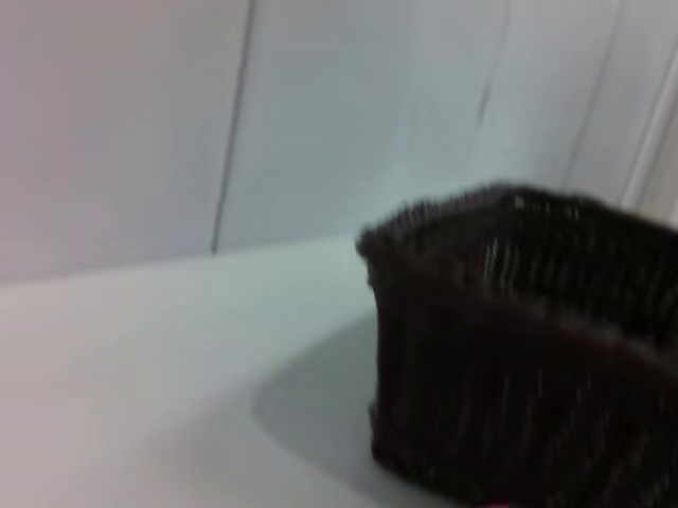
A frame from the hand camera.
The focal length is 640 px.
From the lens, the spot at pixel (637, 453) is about twenty-two centimetres away.
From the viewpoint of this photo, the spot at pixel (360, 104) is fifty-six centimetres away.
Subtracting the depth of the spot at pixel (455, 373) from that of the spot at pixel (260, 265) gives twenty-four centimetres.
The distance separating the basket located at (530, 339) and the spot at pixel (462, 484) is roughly eight centimetres.
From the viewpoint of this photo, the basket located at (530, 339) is twenty-two centimetres away.
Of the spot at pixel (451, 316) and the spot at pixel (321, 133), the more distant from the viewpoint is the spot at pixel (321, 133).
